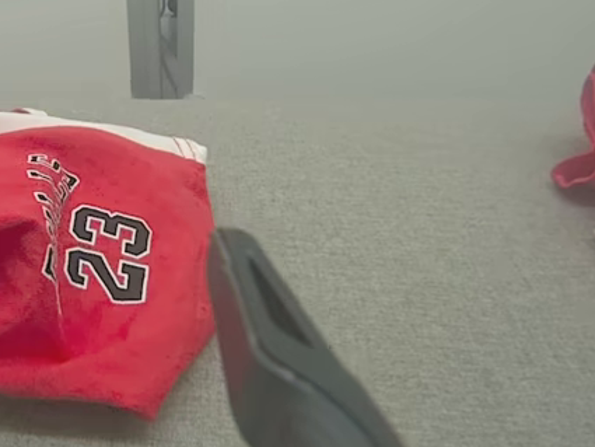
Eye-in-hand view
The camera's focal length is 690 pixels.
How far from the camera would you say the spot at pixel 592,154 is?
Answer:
Roughly 365 mm from the viewpoint.
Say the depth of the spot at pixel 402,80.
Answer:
Estimated at 777 mm.
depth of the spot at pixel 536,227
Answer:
I'd estimate 341 mm.
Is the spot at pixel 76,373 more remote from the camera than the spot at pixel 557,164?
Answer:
No
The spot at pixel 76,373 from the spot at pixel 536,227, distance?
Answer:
About 215 mm apart.
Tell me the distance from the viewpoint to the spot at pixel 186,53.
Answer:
It's about 752 mm away.
